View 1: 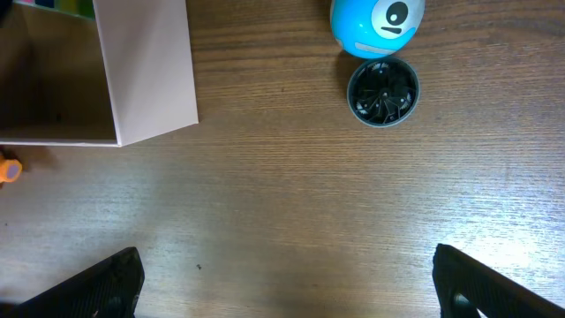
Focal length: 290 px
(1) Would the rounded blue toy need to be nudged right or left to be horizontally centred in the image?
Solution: left
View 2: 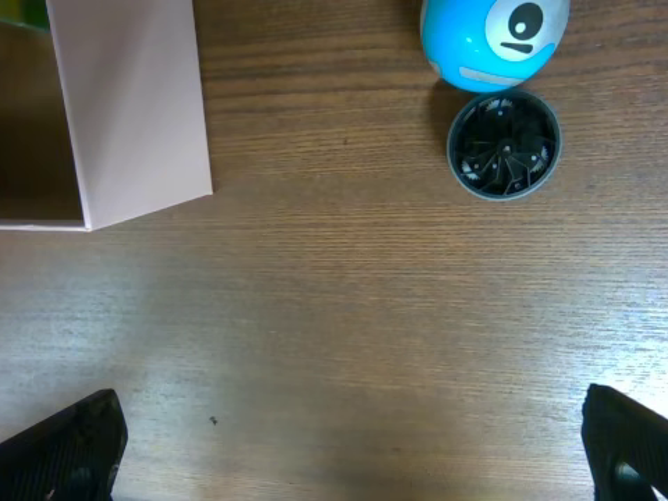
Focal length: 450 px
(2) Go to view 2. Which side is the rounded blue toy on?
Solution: right
